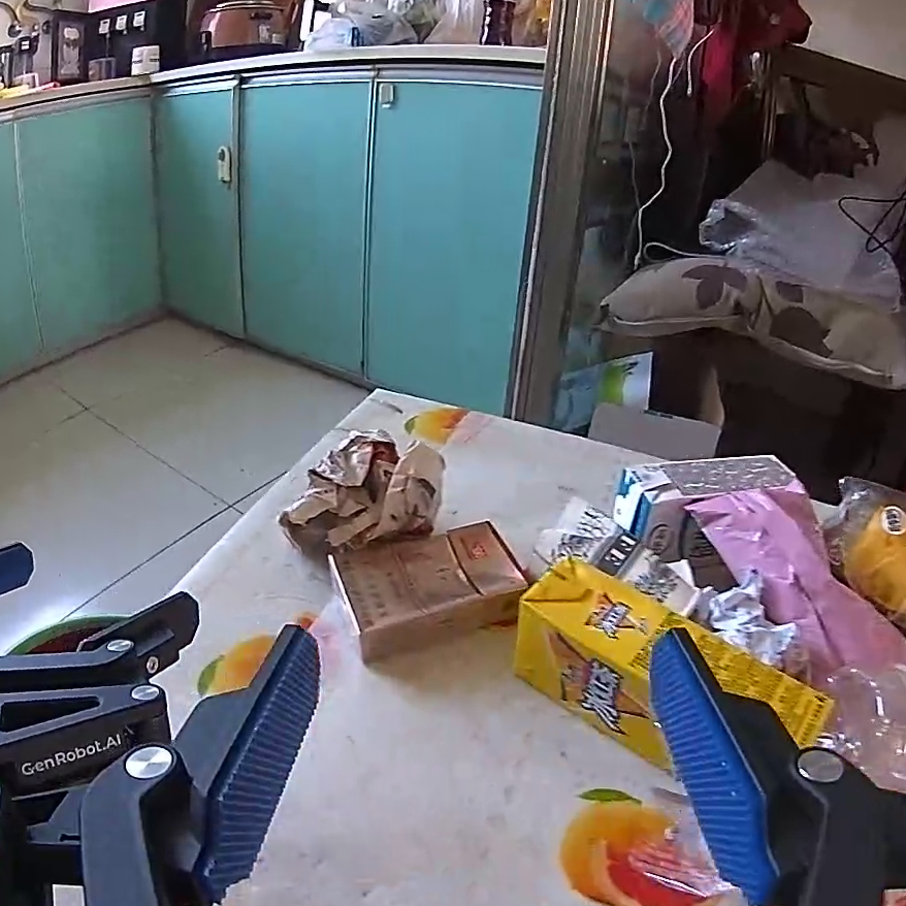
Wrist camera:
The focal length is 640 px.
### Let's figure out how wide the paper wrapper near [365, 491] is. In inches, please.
2.9 in

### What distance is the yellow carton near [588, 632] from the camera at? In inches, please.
9.6 in

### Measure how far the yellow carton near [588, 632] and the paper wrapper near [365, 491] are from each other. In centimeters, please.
14.3 cm

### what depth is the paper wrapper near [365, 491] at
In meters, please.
0.326 m

